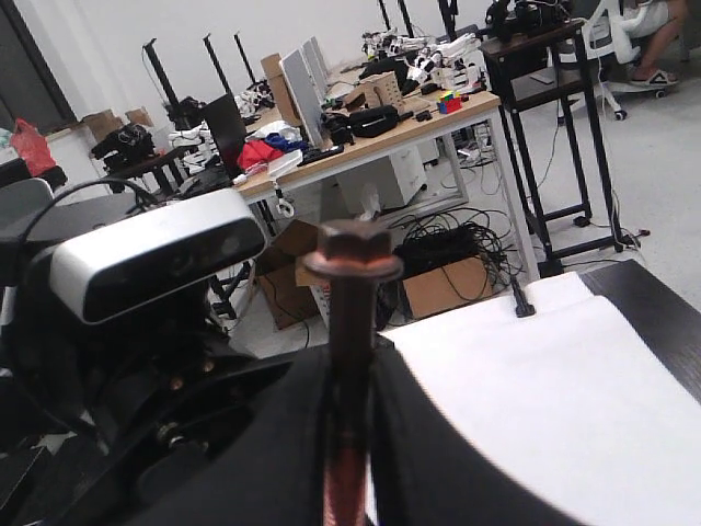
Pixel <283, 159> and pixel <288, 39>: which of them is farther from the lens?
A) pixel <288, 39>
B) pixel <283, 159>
A) pixel <288, 39>
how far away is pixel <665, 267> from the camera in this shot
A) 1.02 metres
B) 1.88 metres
B) 1.88 metres
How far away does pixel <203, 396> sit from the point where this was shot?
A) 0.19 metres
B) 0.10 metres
A) 0.19 metres
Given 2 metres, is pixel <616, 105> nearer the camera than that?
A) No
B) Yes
A) No
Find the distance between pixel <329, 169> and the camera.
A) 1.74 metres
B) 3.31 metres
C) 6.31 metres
A) 1.74 metres
